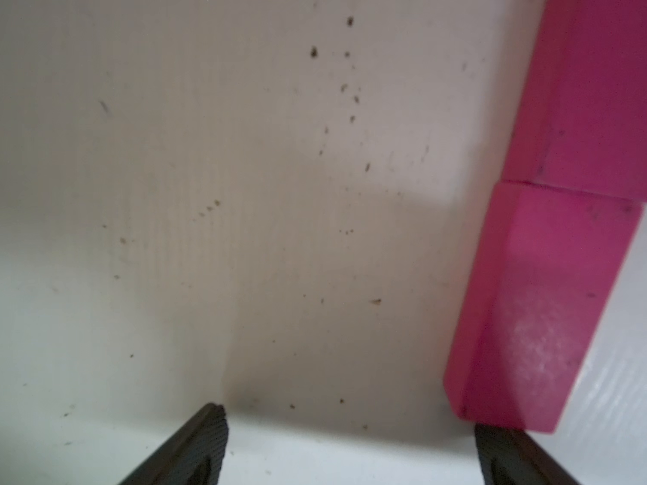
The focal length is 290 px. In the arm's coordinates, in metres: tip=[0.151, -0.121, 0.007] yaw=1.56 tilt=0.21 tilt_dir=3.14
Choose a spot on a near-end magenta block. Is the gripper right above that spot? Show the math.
Near-end magenta block: at (535, 311)
Spot straight below the gripper: (353, 413)
Error right in the image: about 0.047 m
Error up in the image: about 0.042 m
Image right, in the arm's axes = (cos(yaw), sin(yaw)) = (cos(1.56), sin(1.56)) = (0.011, 1.000)
Image up, in the arm's axes = (-sin(yaw), cos(yaw)) = (-1.000, 0.011)
Move = error right * image right + error up * image up = 0.047 * (0.011, 1.000) + 0.042 * (-1.000, 0.011) = (-0.041, 0.047) m
New position = tip + move = (0.151, -0.121) + (-0.041, 0.047) = (0.110, -0.074) m
Distance to move = sqrt((-0.041)^2 + 0.047^2) = 0.062 m
Lined up (within 0.02 m)? 0.062 >= 0.02, so no
